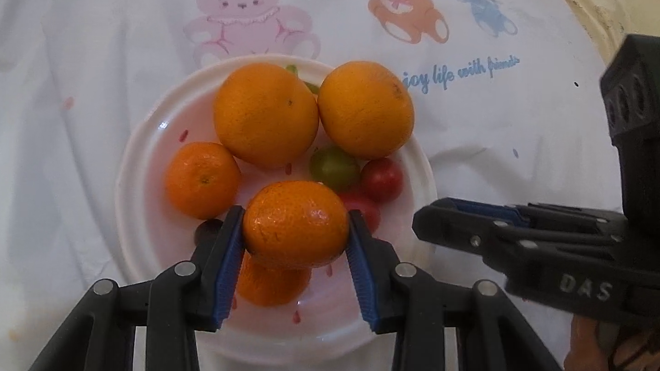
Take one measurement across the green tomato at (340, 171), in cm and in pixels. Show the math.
True size ≈ 3.2 cm
Edge pixels: (312, 156), (357, 180)
Apparent size = √((357 − 312)² + (180 − 156)²) = 51 px
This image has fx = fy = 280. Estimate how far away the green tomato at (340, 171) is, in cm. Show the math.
Depth = focal length × true size ÷ apparent size = 280 × 3.2 ÷ 51 = 17.6 cm
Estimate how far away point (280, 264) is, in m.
0.098
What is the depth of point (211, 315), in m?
0.062
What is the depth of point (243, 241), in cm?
10.0
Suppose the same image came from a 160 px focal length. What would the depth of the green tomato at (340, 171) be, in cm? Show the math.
Depth = focal length × true size ÷ apparent size = 160 × 3.2 ÷ 51 = 10.0 cm
